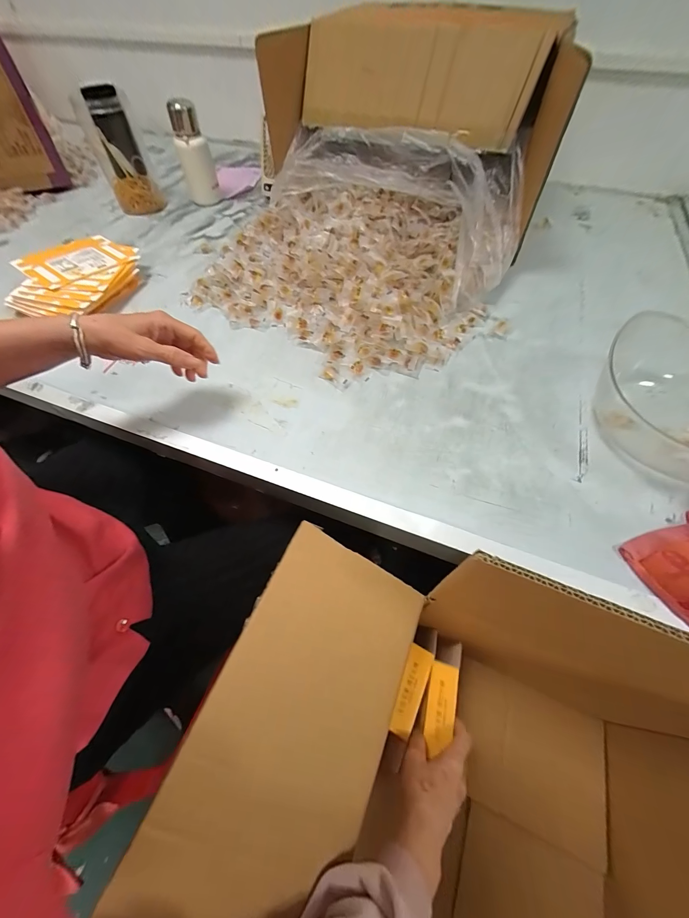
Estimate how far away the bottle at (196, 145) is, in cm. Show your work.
Edge pixels: (176, 98), (209, 206)
True size ≈ 27.6 cm
Size in pixels = √((209 − 176)² + (206 − 98)²) = 113 px
Focal length ≈ 320 px
Distance from the camera = focal length × true size / size in pixels = 320 × 27.6 / 113 = 78.2 cm
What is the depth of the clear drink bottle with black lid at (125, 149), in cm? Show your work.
Edge pixels: (90, 84), (145, 215)
True size ≈ 33.4 cm
Size in pixels = √((145 − 90)² + (215 − 84)²) = 142 px
Distance from the camera = focal length × true size / size in pixels = 320 × 33.4 / 142 = 75.3 cm
